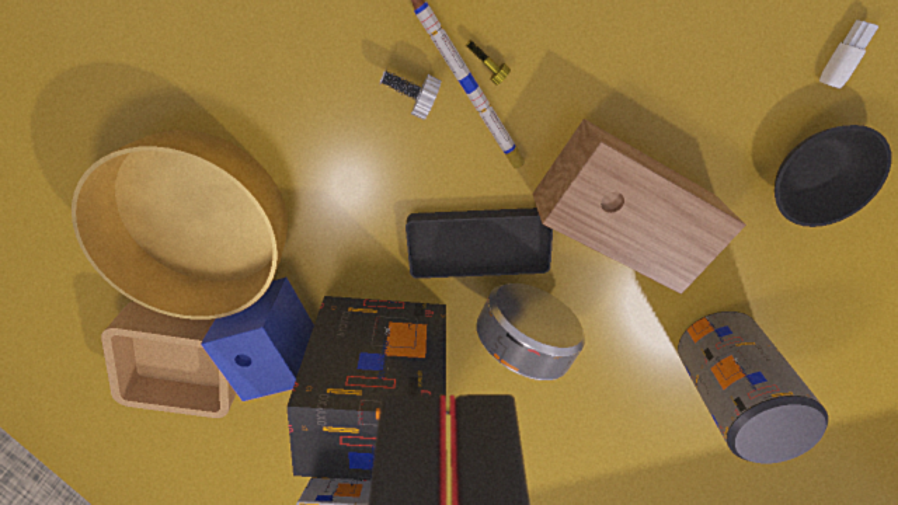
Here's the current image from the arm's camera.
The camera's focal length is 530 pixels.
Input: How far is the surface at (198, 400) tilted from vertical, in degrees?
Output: 0°.
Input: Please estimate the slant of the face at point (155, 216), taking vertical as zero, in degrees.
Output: 90°.
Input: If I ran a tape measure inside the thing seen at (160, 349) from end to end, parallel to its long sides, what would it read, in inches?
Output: 3.5 in.
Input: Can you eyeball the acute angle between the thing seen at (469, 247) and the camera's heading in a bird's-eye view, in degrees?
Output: 88°.
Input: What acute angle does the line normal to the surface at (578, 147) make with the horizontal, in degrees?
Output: 0°.
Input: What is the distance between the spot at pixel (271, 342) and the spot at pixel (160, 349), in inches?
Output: 6.2 in.
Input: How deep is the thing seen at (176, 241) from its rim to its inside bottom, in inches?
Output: 1.7 in.
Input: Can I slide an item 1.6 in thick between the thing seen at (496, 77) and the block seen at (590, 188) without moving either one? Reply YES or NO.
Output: YES.
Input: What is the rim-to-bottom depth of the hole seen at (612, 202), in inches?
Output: 0.2 in.
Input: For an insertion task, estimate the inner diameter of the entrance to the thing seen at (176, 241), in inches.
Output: 5.4 in.
